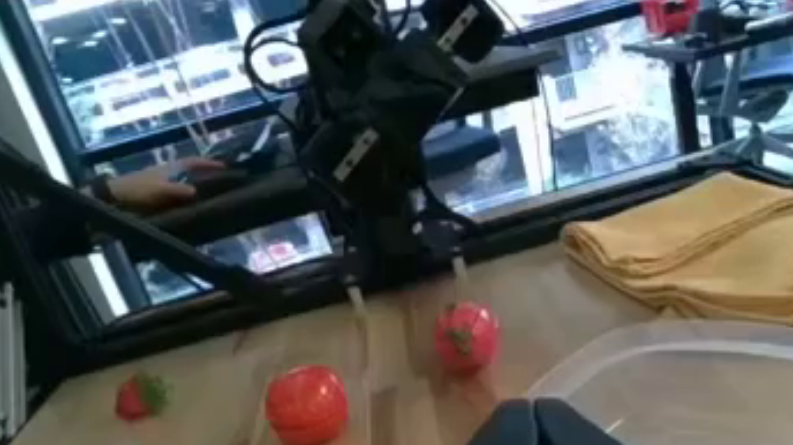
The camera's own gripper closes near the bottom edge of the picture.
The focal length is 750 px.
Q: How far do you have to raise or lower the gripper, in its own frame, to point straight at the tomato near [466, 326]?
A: Down by 14.3 centimetres
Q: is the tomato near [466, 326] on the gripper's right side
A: No
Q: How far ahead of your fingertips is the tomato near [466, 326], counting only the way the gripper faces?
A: Around 39.3 centimetres
